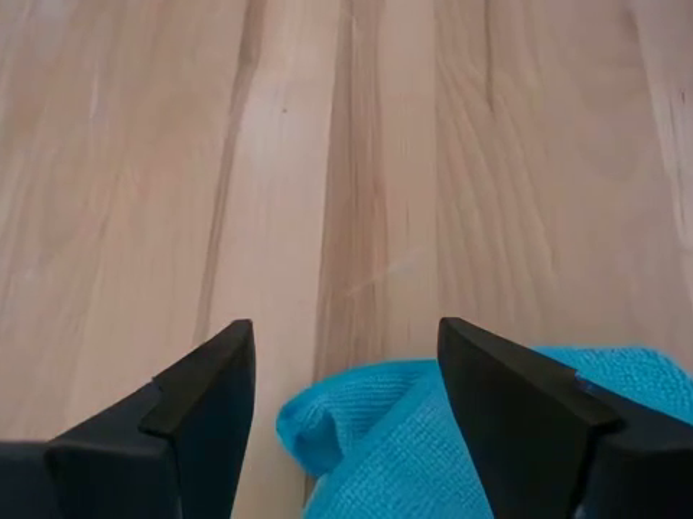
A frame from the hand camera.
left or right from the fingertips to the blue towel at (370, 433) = right
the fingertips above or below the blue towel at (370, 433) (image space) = above
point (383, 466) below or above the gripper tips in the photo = below
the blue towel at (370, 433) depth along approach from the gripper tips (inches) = 1.7
